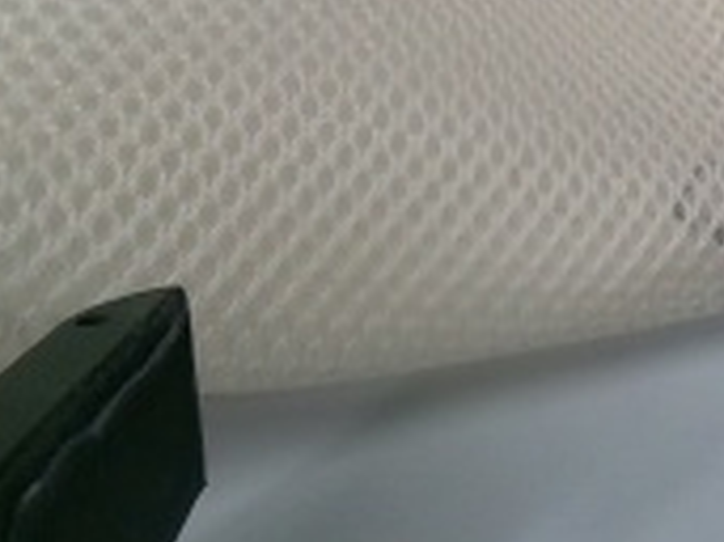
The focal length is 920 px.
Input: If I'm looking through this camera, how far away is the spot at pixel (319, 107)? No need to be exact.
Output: 5 inches
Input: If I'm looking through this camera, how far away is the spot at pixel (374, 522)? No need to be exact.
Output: 6 inches
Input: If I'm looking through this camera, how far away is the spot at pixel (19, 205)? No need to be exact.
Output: 4 inches
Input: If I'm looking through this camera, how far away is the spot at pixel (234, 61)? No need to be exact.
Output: 5 inches
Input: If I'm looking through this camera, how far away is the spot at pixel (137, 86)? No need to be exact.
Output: 5 inches
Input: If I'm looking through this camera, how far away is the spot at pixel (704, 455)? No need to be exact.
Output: 6 inches
